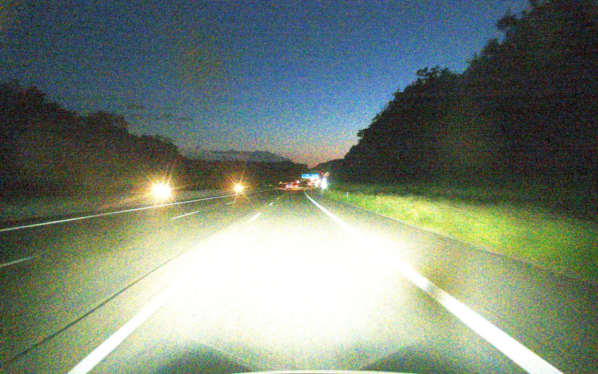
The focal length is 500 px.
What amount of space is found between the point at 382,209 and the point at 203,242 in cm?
1798

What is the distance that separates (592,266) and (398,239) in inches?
256

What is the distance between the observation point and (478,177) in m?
27.4

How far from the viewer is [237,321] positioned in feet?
18.9

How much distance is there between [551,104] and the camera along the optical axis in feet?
118

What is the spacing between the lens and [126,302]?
6.57 m

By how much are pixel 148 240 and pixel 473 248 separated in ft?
28.5

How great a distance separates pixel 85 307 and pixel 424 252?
8034mm

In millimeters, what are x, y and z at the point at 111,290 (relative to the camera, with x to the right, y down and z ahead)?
(-2810, 1482, 7353)

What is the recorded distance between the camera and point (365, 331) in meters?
5.46

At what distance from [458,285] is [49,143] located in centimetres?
7362

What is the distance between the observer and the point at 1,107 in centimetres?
5631

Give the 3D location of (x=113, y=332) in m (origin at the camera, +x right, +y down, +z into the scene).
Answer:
(-2.00, 1.48, 5.27)

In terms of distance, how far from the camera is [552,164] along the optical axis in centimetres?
2110

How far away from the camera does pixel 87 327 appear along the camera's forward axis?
5435 millimetres

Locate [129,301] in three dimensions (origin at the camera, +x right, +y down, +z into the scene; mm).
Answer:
(-2317, 1482, 6683)

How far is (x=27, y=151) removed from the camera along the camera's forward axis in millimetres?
60826

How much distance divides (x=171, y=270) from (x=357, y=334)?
15.6 ft

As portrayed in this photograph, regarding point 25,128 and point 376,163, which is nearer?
point 25,128

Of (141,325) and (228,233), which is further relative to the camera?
(228,233)

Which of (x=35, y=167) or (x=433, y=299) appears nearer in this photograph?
(x=433, y=299)

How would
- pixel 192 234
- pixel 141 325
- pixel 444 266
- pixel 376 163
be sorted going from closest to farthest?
1. pixel 141 325
2. pixel 444 266
3. pixel 192 234
4. pixel 376 163

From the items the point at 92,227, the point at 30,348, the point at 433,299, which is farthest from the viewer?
the point at 92,227
